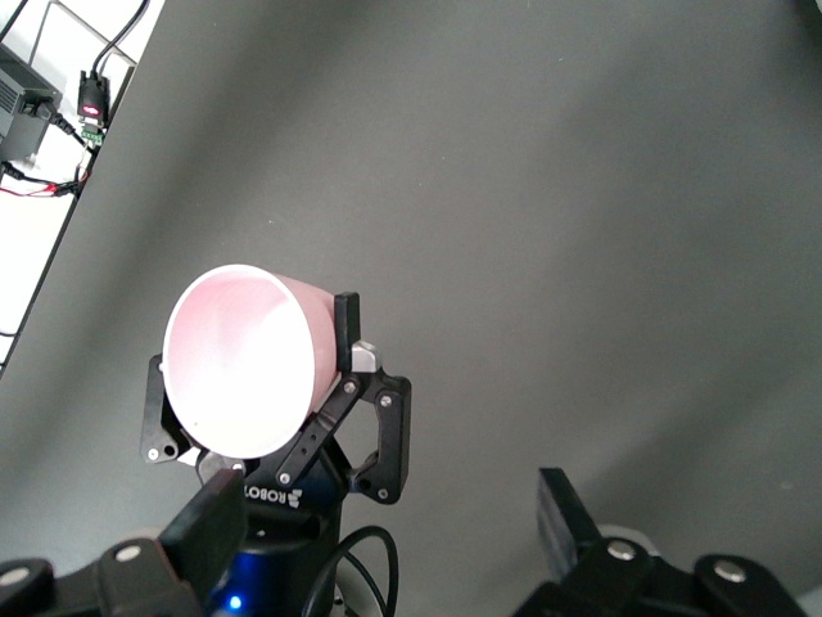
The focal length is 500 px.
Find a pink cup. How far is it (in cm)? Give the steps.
Pixel: (245, 361)
Edges: (165, 336), (327, 390)
Apparent size = √((327 − 165)² + (390 − 336)²) = 171 px
Actual size ≈ 8.1 cm
Distance from the camera = focal length × actual size / apparent size = 500 × 8.1 / 171 = 23.7 cm
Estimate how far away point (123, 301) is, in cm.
75.1
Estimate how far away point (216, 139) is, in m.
0.633
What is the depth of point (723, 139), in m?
0.534
